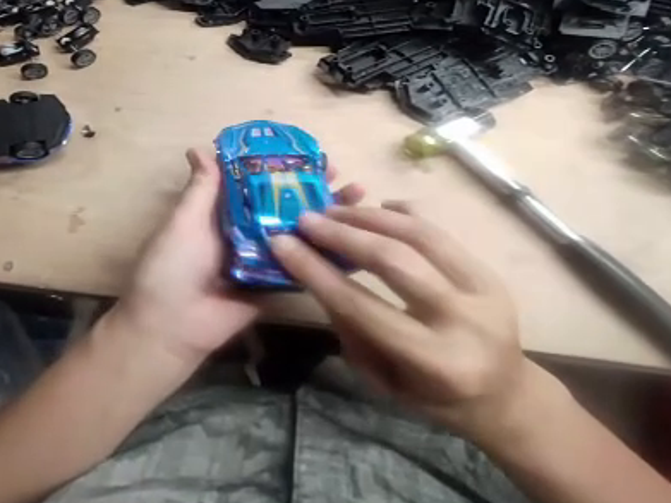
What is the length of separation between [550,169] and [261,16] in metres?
0.263

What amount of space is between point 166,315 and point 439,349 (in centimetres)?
12.2

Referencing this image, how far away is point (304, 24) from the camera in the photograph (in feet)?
1.246

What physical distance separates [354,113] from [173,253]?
0.211 meters

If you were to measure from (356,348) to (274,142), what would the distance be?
0.461 feet

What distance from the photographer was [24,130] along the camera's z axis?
0.309m

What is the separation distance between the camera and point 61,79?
35.7cm

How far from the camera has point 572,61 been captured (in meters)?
0.424

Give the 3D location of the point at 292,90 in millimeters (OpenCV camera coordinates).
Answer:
(-30, -160, 388)

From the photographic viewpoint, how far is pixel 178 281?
0.266 metres

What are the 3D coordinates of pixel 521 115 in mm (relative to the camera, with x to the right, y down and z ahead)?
(138, -136, 417)

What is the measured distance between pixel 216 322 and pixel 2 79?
298 millimetres

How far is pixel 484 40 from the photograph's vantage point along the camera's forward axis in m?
0.407

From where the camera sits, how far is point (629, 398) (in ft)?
3.917

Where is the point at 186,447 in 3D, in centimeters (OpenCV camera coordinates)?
(-8.1, 13.0, 31.6)

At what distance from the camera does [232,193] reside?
0.908 feet

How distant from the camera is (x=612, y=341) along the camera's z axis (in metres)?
0.388
